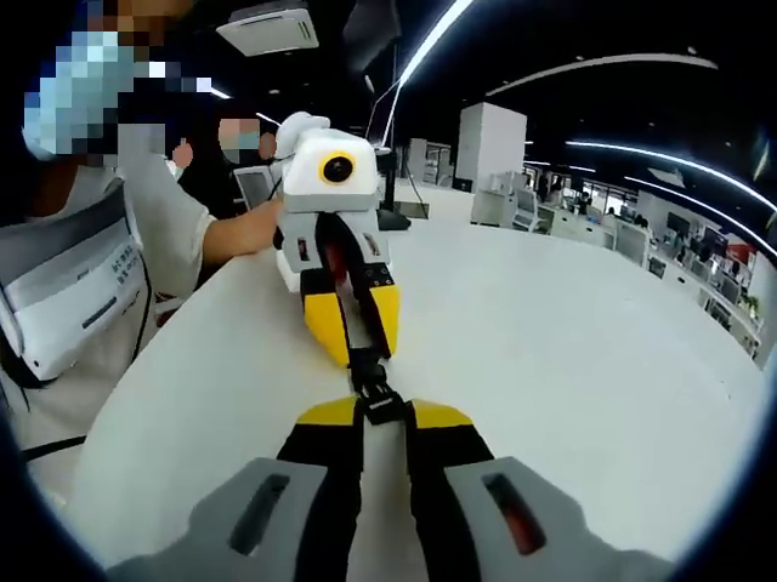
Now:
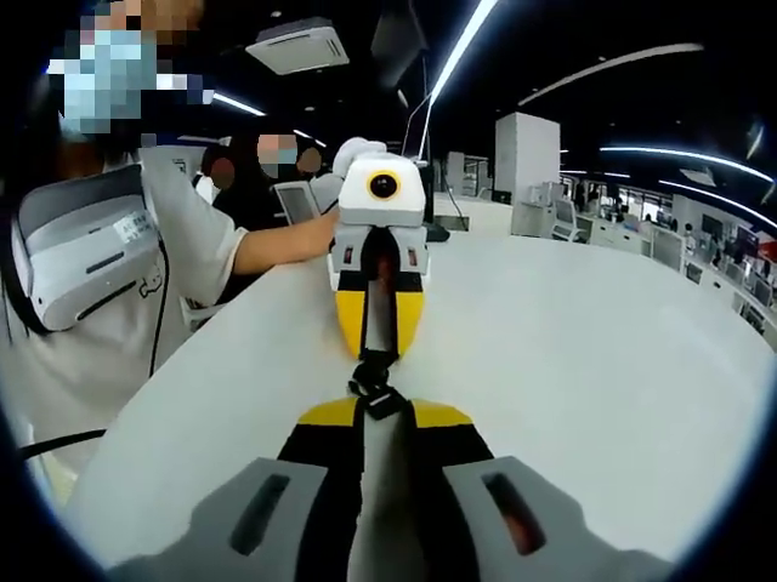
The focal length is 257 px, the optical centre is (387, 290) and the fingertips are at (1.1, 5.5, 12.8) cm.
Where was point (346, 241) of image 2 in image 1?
[296, 232]
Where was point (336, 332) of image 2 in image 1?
[301, 330]
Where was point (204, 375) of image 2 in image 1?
[176, 377]
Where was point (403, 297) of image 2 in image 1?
[378, 291]
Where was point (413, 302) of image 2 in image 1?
[389, 296]
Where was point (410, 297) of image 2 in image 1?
[385, 291]
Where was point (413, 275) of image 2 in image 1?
[379, 266]
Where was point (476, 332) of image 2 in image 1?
[445, 329]
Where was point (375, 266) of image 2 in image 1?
[325, 254]
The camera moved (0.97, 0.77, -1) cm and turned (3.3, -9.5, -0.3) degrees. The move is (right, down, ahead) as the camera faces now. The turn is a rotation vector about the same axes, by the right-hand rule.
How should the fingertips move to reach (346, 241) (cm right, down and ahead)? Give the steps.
Same point in image 1: (296, 232)
Lens distortion: too large to triangulate
Estimated depth ≈ 20.8 cm
Right of the camera ≈ -3.4 cm
Down from the camera ≈ -4.1 cm
Offset = (right, down, depth) − fingertips = (-3.4, -4.1, 20.8) − (1.1, 5.5, 12.8) = (-4.5, -9.6, 8.0) cm
Is that point where the fingertips would close? no
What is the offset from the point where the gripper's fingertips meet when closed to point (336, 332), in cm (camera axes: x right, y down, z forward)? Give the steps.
Same point in image 1: (301, 330)
Lens distortion: too large to triangulate
Estimated depth ≈ 20.4 cm
Right of the camera = (x − centre x) × depth ÷ focal length = (336 − 387) × 20.4 ÷ 257 = -4.0 cm
Down from the camera = (y − centre y) × depth ÷ focal length = (332 − 290) × 20.4 ÷ 257 = 3.3 cm
Offset = (right, down, depth) − fingertips = (-4.0, 3.3, 20.4) − (1.1, 5.5, 12.8) = (-5.1, -2.2, 7.6) cm
Is that point where the fingertips would close? no
